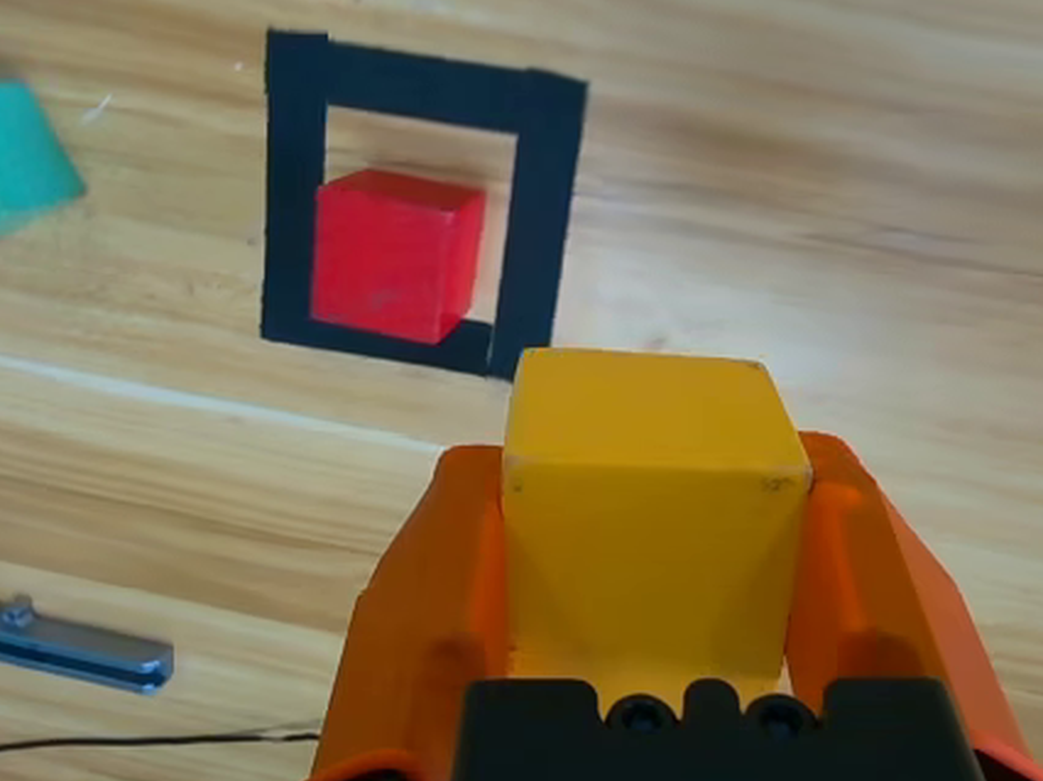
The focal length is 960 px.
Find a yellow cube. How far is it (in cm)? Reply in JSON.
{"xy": [654, 468], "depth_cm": 12.3}
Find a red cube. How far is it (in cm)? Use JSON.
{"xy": [397, 238], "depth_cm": 27.4}
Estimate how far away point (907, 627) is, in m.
0.102
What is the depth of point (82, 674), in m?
0.386
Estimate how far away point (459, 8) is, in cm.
28.7
